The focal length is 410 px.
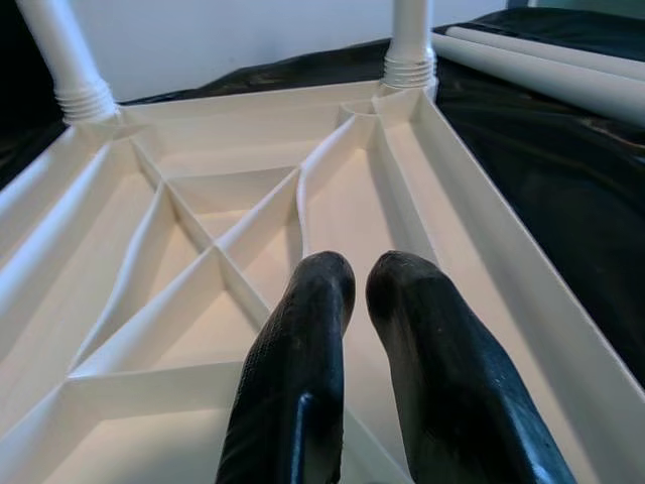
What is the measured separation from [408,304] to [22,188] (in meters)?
0.325

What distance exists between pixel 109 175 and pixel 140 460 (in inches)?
9.34

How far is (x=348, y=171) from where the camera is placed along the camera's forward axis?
316 mm

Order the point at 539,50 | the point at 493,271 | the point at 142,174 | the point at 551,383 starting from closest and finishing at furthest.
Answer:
1. the point at 551,383
2. the point at 493,271
3. the point at 142,174
4. the point at 539,50

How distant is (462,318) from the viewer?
0.067 meters

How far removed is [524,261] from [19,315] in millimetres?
263

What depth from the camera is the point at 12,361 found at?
0.626ft

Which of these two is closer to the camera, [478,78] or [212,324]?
[212,324]

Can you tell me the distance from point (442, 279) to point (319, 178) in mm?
227

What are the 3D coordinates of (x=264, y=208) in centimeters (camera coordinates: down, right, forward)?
(-2.2, -3.9, 25.0)

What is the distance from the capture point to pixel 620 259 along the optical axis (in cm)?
22.8

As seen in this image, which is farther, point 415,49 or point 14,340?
point 415,49

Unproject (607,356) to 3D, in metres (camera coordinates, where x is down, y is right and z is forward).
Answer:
(0.041, 0.103, 0.150)

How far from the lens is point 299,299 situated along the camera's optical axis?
7.5cm

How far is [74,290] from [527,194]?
30.0 cm

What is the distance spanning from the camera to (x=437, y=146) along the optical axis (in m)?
0.308

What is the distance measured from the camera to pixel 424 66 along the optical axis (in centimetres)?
36.5

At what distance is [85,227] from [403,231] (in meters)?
0.213

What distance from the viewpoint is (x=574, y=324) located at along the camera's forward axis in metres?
0.166

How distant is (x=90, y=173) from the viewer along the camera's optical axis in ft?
0.992

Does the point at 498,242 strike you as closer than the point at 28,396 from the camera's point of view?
No

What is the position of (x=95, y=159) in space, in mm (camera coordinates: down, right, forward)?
(-67, -184, 319)

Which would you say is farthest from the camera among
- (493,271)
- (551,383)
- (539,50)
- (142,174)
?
(539,50)
